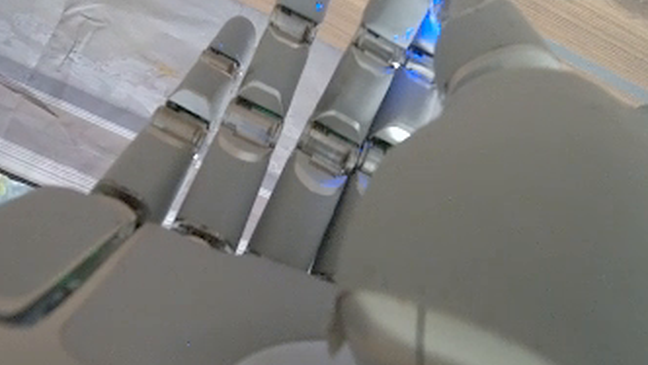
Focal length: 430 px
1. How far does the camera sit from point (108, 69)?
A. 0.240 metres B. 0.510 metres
B
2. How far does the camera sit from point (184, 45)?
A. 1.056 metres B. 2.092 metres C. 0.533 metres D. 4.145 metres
C
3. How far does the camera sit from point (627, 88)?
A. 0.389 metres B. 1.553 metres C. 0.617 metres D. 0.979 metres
A
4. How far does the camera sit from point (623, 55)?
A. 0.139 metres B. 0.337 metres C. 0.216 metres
B
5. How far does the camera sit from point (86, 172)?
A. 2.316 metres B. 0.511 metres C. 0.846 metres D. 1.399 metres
B
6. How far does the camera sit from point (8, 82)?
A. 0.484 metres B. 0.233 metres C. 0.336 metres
A
